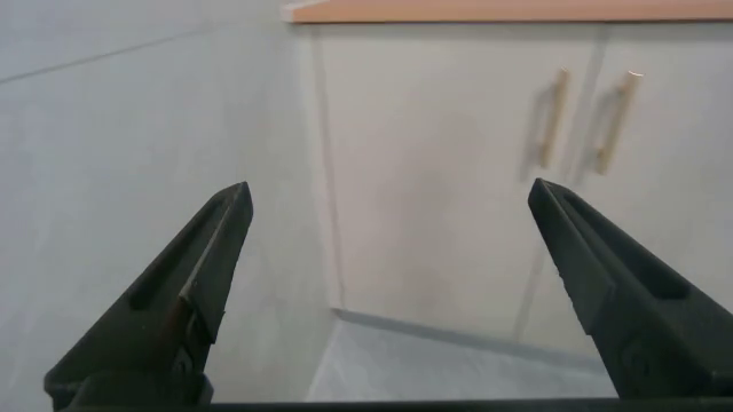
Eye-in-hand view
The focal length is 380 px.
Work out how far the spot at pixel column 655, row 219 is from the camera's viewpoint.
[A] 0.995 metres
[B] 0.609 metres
[B]
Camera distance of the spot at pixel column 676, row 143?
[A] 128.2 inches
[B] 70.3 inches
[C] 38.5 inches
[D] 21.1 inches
[D]
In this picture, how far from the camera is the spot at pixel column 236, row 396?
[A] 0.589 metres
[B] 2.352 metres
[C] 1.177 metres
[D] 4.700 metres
[A]
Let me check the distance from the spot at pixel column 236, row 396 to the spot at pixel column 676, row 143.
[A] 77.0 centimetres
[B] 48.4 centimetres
[A]
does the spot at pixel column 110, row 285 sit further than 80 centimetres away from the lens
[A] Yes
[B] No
[B]
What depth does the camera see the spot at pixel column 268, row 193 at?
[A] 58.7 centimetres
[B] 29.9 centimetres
[A]
